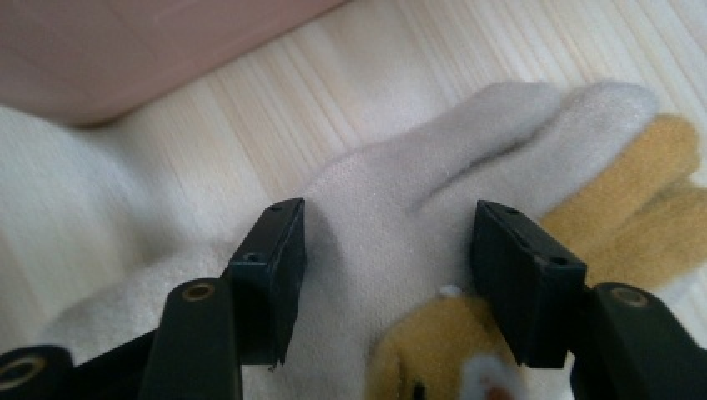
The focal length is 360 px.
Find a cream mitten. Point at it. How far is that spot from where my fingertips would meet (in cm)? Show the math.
Where the fingertips would meet: at (381, 221), depth ≈ 11.2 cm
Cream mitten: at (514, 150), depth ≈ 11.2 cm
Forward = object depth - fingertip depth = 11.2 - 11.2 = 0.0 cm
Right of the fingertips ≈ 4.1 cm
Down from the fingertips ≈ -2.2 cm
Total distance = √(forward² + right² + down²) = √(0.0² + 4.1² + (-2.2)²) = 4.7 cm
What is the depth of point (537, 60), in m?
0.145
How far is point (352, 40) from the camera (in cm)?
13.9
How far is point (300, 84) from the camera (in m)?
0.135
